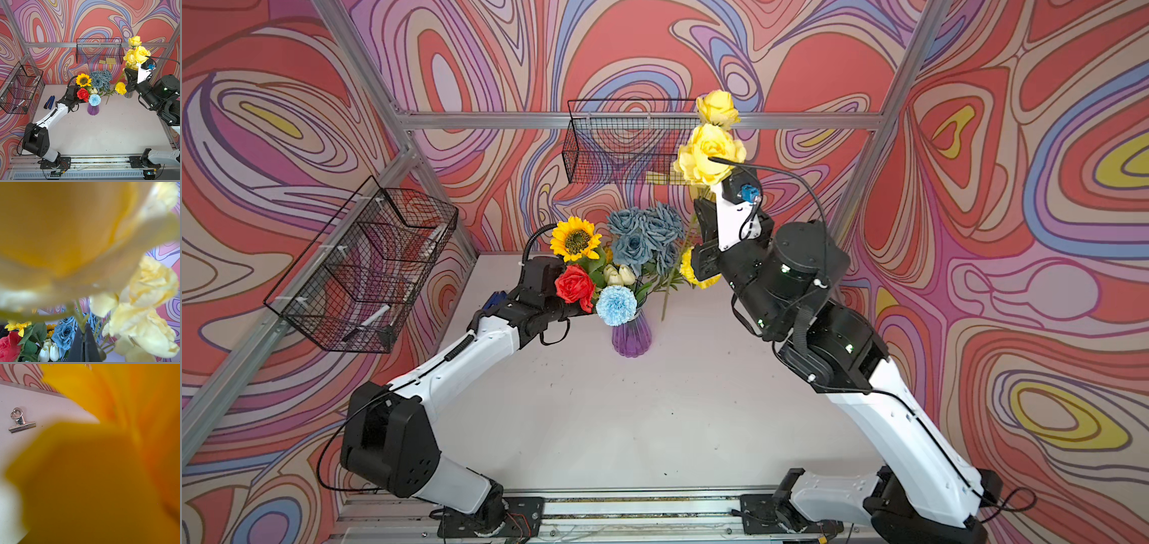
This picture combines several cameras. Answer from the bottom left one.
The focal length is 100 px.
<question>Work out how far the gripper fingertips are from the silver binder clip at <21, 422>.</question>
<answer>Around 29.2 cm to the silver binder clip at <21, 422>.</answer>
